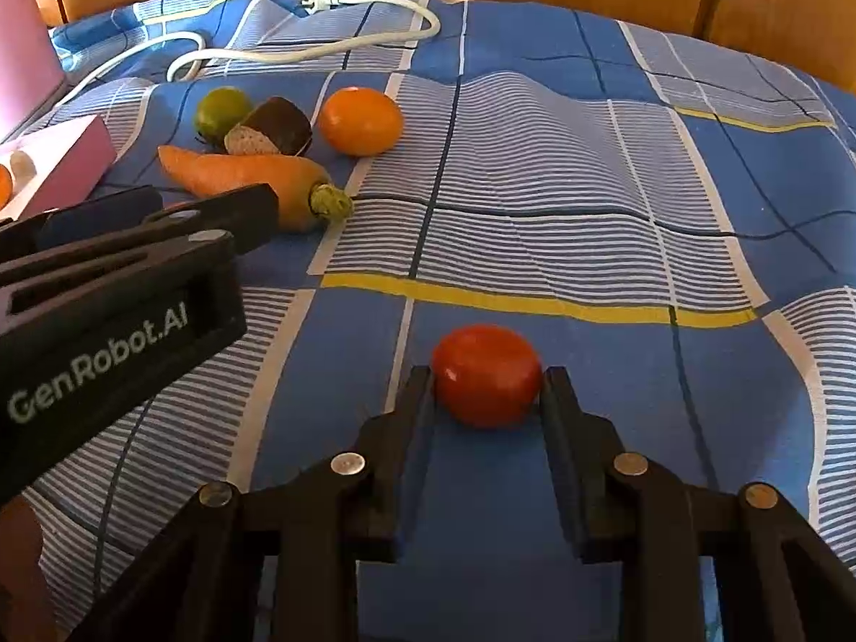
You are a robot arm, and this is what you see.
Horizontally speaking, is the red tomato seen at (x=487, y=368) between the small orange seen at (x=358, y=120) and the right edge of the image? yes
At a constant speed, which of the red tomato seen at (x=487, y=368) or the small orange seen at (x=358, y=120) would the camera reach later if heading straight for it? the small orange
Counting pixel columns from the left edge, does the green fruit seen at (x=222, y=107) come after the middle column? no
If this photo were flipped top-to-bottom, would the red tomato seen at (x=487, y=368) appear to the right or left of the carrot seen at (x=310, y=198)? right
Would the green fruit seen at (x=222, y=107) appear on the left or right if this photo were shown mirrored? right
